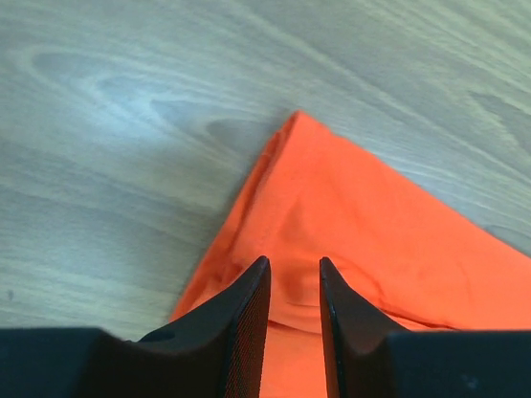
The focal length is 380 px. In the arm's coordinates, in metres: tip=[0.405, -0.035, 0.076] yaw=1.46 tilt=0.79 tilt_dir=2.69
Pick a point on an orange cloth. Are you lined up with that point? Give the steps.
Orange cloth: at (318, 197)
Spot straight below the gripper: (265, 241)
Offset right in the image ≈ 0.029 m
Offset up in the image ≈ 0.022 m
Image right, in the arm's axes = (cos(yaw), sin(yaw)) = (cos(1.46), sin(1.46)) = (0.111, 0.994)
Image up, in the arm's axes = (-sin(yaw), cos(yaw)) = (-0.994, 0.111)
Move = offset right × image right + offset up × image up = 0.029 × (0.111, 0.994) + 0.022 × (-0.994, 0.111) = (-0.019, 0.031) m
Goal = tip + move = (0.405, -0.035) + (-0.019, 0.031) = (0.386, -0.004) m
Length of the move = √((-0.019)² + 0.031²) = 0.036 m
Lined up (within 0.02 m)? 0.036 ≥ 0.02, so no
